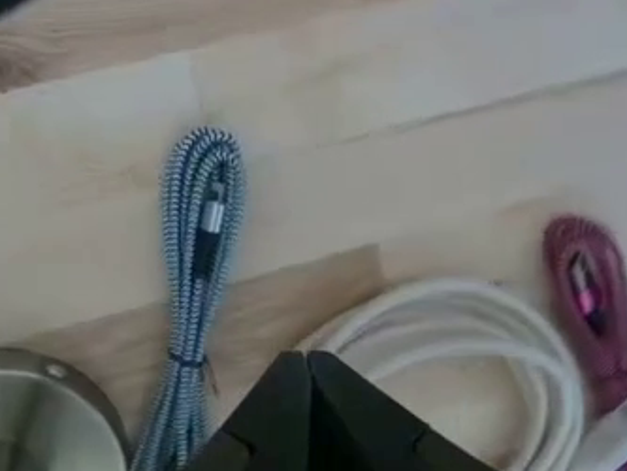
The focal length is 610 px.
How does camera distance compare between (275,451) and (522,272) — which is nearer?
(275,451)

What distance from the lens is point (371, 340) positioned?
245 millimetres

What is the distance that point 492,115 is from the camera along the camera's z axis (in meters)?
0.248

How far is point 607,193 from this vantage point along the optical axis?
10.73 inches

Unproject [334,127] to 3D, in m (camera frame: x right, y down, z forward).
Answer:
(0.007, -0.040, 0.232)

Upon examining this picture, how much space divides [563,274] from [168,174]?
168 millimetres

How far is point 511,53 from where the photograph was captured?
0.798 ft

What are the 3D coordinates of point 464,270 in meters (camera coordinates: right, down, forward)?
(0.063, 0.015, 0.264)

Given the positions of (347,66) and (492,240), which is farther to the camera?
(492,240)

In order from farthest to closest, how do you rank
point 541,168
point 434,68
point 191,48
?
1. point 541,168
2. point 434,68
3. point 191,48

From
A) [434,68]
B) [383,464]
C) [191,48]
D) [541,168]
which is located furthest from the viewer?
[541,168]

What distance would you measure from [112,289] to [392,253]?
112 mm

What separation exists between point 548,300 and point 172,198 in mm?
171

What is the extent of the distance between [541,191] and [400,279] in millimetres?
69

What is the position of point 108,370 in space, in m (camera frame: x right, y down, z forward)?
(-0.082, 0.053, 0.233)

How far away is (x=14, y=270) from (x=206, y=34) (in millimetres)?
108

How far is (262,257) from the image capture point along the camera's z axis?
0.237m

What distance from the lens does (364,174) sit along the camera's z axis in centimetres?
24.0

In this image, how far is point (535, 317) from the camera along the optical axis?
25.8 centimetres

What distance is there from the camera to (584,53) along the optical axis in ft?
0.825

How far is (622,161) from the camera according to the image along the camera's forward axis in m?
0.270

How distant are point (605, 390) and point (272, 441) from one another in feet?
0.864

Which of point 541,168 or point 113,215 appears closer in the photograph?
point 113,215
